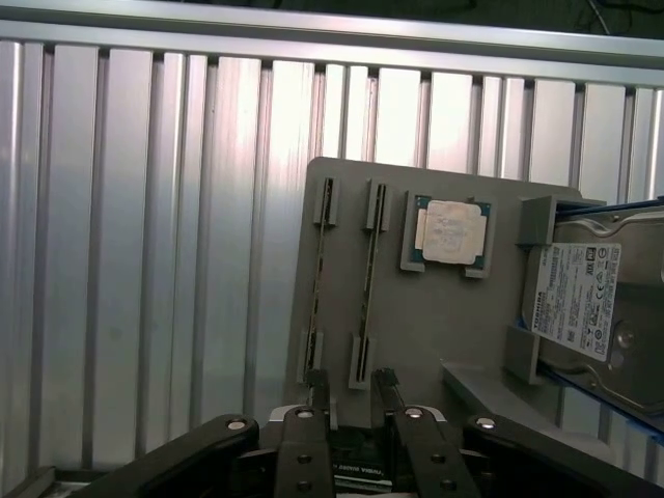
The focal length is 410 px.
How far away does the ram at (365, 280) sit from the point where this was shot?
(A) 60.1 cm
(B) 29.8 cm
B
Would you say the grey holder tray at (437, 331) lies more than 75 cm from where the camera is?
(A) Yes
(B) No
B
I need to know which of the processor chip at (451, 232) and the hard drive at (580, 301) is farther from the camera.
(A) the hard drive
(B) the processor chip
B
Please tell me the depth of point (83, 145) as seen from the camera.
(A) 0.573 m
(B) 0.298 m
B
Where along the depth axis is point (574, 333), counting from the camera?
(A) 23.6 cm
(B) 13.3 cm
A
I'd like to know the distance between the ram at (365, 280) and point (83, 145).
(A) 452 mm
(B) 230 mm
B
